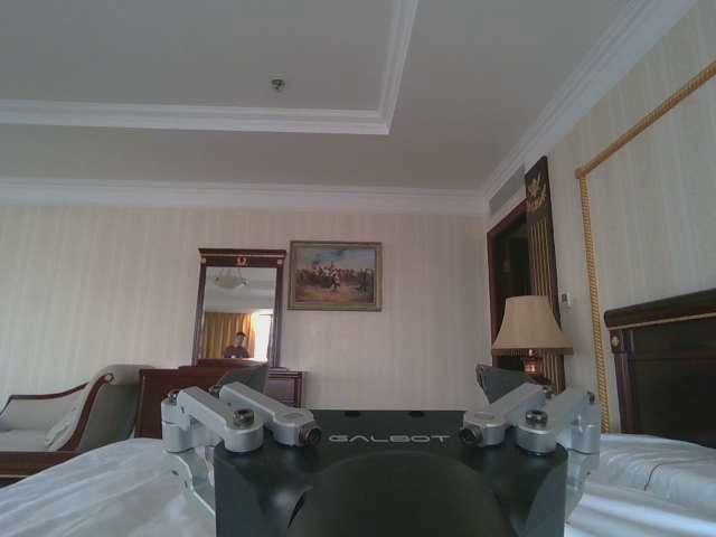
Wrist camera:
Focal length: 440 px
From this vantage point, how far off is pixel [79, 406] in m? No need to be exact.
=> 2.8 m.
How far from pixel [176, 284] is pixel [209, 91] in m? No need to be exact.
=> 1.7 m.
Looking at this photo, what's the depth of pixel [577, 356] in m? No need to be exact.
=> 2.4 m.
